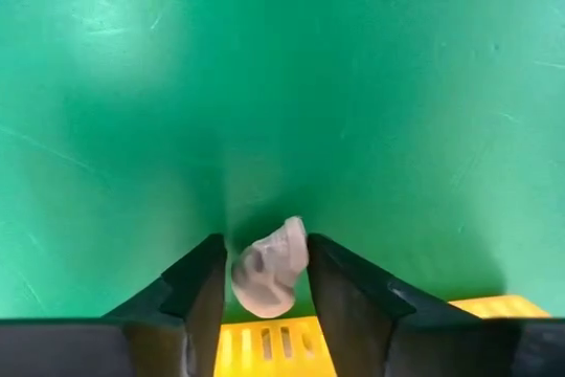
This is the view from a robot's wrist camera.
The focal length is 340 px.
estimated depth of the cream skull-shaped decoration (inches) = 4
